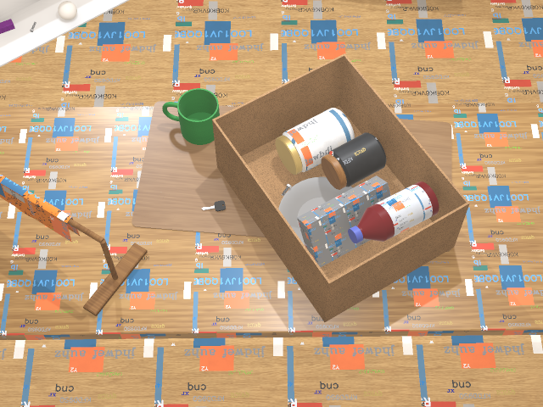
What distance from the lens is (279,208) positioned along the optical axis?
6.003 feet

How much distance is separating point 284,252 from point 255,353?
102.1 cm

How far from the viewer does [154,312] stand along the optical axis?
5.734ft

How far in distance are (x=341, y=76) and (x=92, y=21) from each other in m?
1.691

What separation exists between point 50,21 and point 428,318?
210.7 cm

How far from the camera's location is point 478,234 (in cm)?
182.6

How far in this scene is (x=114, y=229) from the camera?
1.837 metres

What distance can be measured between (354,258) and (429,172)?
220mm

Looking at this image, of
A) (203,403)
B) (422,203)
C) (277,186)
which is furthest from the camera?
(203,403)

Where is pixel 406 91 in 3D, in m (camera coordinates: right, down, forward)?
(0.460, -0.379, 3.173)

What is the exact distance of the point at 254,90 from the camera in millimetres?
3180

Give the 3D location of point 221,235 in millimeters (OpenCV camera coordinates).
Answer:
(-97, 62, 1829)

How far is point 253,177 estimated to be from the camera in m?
1.694

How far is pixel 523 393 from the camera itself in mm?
2644

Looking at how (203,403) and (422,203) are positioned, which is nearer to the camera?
(422,203)

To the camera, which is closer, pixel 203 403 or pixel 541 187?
pixel 541 187

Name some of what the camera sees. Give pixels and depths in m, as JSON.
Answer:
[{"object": "mug", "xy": [195, 110], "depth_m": 1.962}, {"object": "bottle", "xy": [396, 214], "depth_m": 1.694}]

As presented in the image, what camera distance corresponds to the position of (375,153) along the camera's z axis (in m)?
1.807
